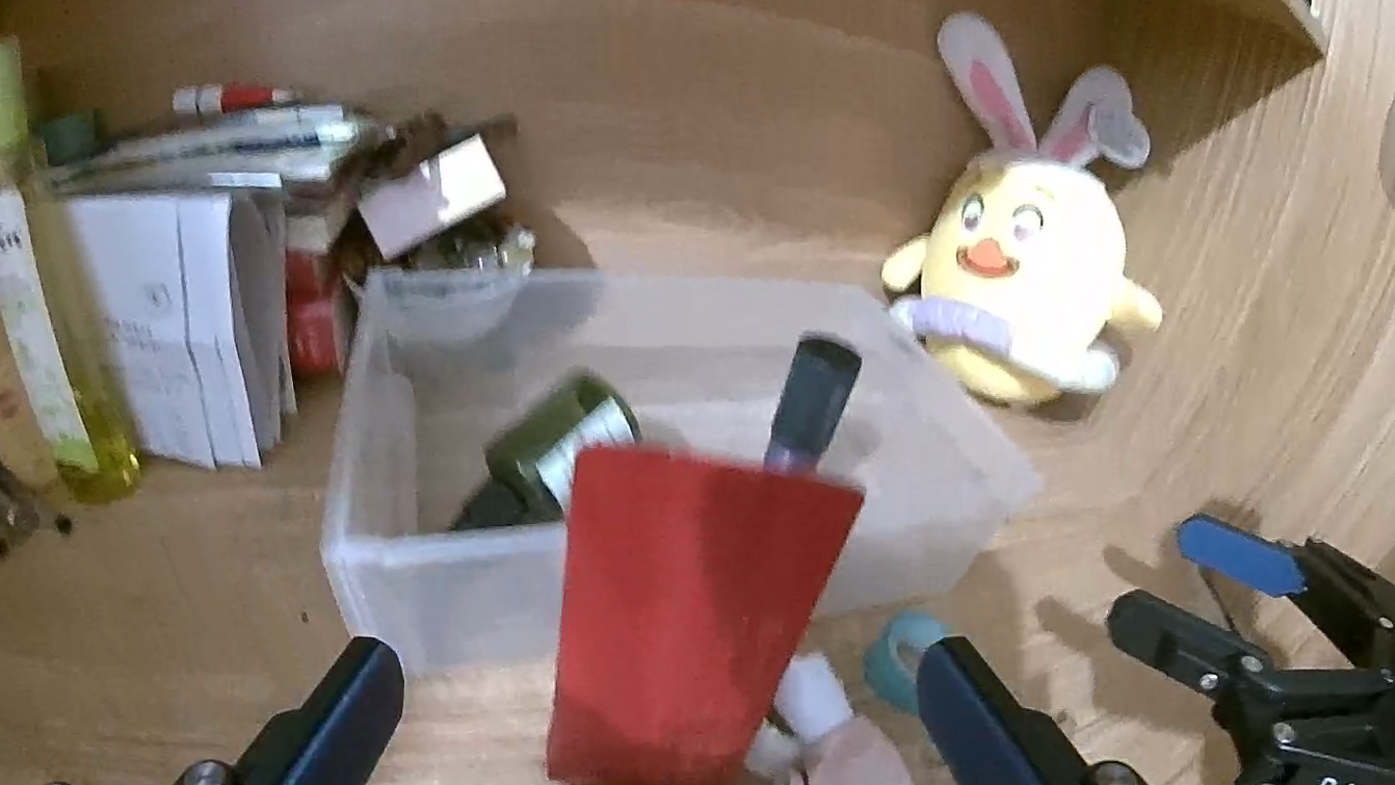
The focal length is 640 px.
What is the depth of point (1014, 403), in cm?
42.4
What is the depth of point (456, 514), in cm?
26.5
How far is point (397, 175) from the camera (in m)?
0.259
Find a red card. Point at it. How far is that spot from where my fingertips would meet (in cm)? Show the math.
Where the fingertips would meet: pixel (659, 630), depth ≈ 13.1 cm
Red card: pixel (699, 569), depth ≈ 12.5 cm
Forward = object depth − fingertip depth = 12.5 − 13.1 = -0.6 cm
Right of the fingertips ≈ 0.8 cm
Down from the fingertips ≈ -1.4 cm
Total distance = √(forward² + right² + down²) = √((-0.6)² + 0.8² + (-1.4)²) = 1.7 cm
